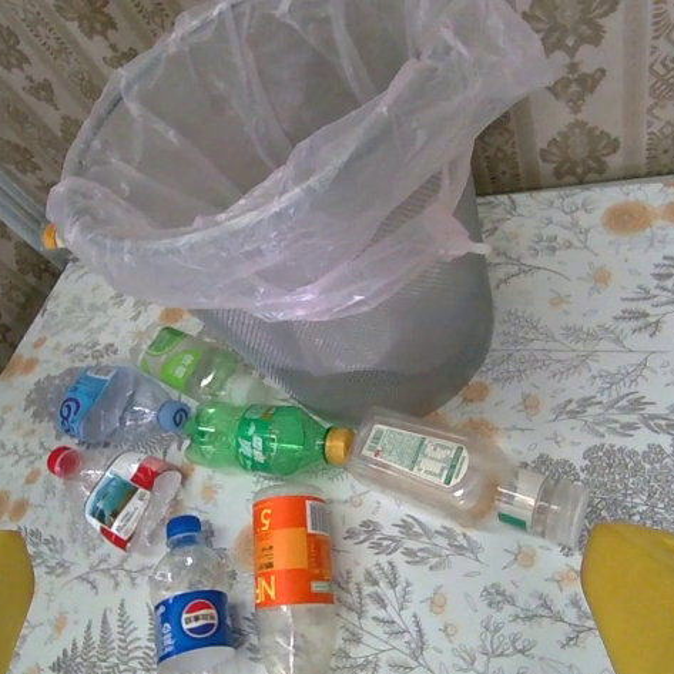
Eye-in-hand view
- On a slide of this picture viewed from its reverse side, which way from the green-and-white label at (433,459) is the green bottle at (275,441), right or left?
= right
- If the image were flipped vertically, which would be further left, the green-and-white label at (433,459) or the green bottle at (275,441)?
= the green bottle
